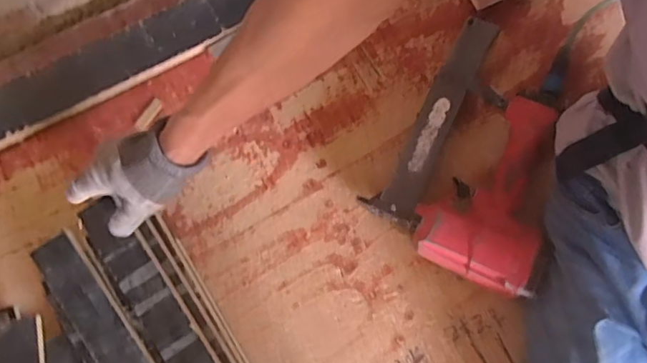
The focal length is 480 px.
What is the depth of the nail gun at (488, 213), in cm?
61.0
